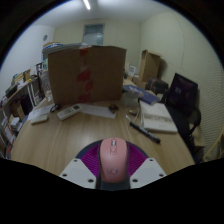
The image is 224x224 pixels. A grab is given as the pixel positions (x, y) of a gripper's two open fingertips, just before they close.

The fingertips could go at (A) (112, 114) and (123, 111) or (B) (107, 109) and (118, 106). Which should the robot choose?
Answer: B

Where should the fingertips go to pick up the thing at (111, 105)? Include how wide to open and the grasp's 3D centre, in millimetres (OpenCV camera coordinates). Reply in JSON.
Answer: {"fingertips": [[106, 107], [120, 108]], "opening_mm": 74, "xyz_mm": [8, -18, 454]}

